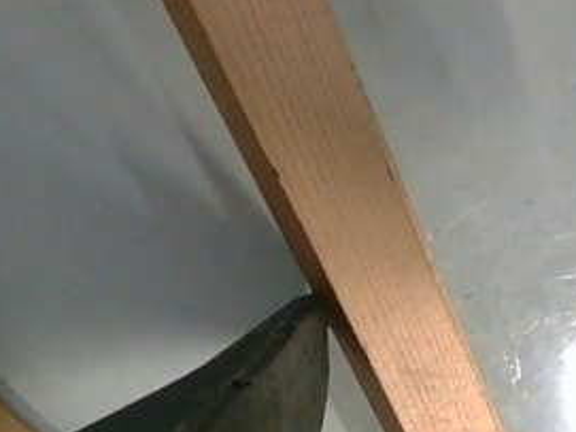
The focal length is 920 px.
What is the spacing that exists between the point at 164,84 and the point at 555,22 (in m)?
0.067

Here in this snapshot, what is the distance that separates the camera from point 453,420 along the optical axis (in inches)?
6.36

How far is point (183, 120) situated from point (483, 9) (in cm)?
5.1

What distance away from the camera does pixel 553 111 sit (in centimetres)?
15.8

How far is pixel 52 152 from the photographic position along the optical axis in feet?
0.434

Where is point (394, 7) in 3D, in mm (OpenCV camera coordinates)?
(17, -32, 141)

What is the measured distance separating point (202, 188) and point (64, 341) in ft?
0.096

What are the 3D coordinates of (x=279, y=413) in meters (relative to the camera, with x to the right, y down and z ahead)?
(0.000, 0.025, 0.117)

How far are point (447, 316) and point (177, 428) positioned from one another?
0.225ft

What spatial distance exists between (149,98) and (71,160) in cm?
1.3

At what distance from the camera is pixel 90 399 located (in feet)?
0.484

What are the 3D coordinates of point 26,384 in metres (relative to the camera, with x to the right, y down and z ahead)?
(-0.036, 0.024, 0.143)

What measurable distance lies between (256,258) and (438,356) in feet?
0.116

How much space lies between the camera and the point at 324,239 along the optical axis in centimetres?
13.8

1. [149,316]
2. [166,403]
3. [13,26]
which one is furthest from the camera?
[149,316]

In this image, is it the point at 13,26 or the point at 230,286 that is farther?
the point at 230,286

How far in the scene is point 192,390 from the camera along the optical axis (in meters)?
0.106

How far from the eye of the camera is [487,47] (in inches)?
5.87

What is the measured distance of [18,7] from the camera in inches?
4.90

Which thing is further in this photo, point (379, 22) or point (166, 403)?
point (379, 22)

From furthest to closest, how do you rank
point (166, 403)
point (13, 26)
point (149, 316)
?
1. point (149, 316)
2. point (13, 26)
3. point (166, 403)

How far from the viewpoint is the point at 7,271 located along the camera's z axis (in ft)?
0.446

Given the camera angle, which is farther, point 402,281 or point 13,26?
point 402,281
